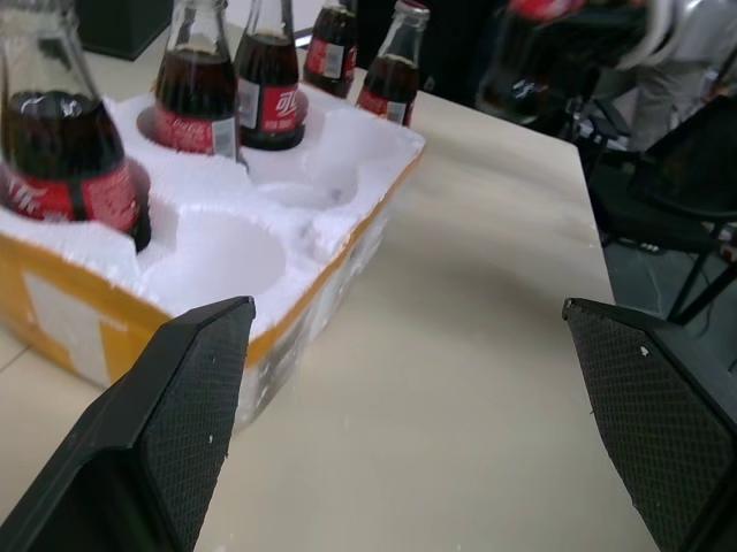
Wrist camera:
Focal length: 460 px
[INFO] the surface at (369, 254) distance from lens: 341 mm
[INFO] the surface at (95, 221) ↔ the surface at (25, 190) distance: 28 mm
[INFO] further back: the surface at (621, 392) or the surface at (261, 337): The surface at (261, 337)
